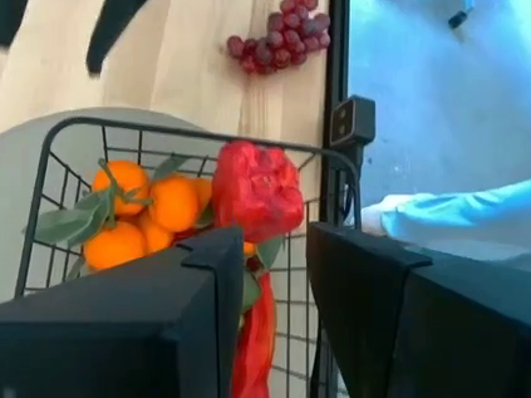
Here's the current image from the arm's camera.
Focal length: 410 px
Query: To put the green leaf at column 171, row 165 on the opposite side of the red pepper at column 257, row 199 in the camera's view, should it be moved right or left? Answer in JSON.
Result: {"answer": "right"}
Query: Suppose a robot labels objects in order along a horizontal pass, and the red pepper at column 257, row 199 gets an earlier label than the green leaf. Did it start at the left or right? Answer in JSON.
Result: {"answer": "right"}
